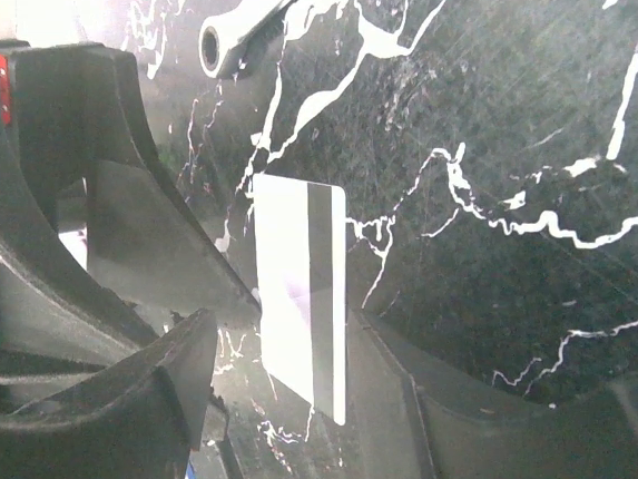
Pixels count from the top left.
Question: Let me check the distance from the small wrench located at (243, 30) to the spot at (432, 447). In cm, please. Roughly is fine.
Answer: 15 cm

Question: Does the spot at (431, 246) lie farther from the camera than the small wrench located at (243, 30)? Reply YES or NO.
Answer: NO

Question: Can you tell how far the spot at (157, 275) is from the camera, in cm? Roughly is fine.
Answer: Maybe 19 cm.

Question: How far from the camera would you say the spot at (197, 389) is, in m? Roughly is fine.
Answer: The spot at (197, 389) sits about 0.12 m away.

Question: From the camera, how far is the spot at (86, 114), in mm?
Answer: Roughly 171 mm from the viewpoint.

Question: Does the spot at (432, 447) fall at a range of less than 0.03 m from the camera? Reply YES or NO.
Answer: NO

